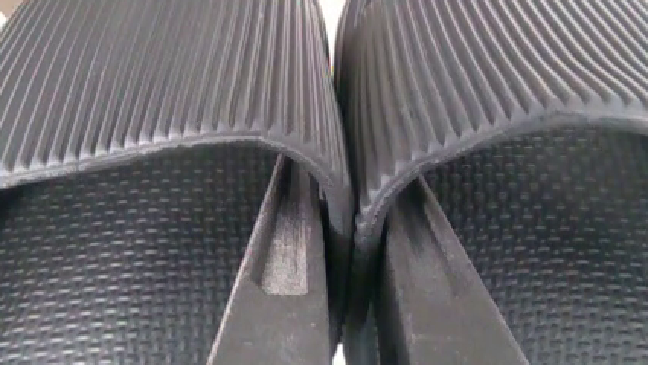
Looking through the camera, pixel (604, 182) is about 15.7 cm away.
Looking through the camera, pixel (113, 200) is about 15.2 cm away.
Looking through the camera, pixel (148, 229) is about 15.0 cm away.
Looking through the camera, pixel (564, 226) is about 15.2 cm away.
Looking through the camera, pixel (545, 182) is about 15.6 cm away.
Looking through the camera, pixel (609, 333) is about 13.7 cm away.
